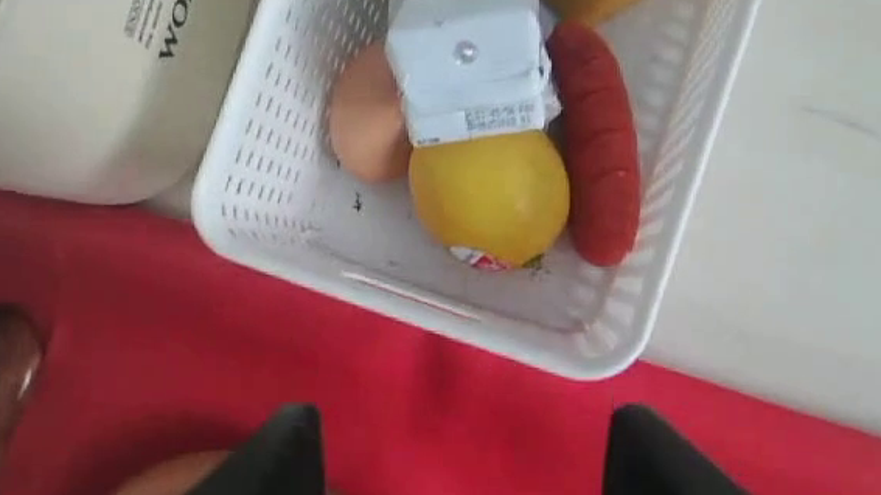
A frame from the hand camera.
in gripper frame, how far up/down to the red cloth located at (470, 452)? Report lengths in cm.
10.8 down
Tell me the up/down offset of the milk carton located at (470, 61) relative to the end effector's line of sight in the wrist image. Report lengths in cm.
4.6 up
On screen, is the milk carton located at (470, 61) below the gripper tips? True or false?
False.
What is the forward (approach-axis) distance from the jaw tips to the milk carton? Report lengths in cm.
13.2
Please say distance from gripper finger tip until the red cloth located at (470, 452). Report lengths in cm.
18.8
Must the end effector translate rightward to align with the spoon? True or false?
False.
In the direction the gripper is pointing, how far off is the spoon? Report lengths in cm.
19.6
